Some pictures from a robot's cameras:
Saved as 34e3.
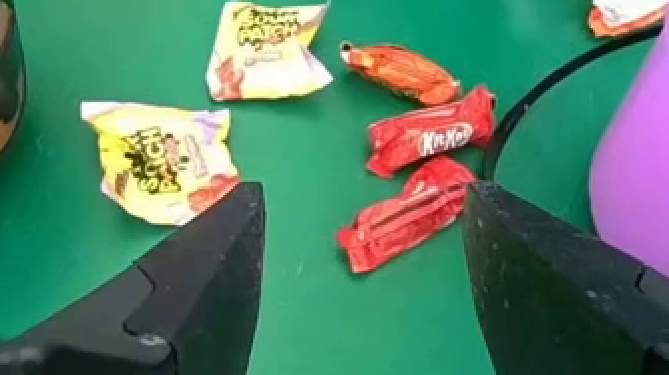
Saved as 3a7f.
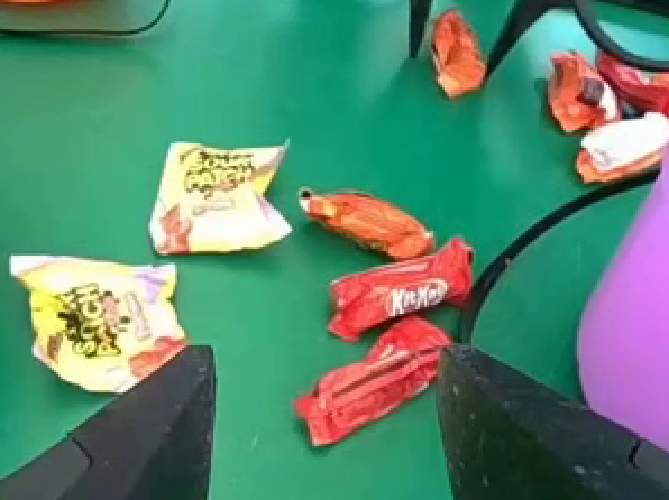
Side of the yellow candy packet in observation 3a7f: left.
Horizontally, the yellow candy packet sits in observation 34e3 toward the left.
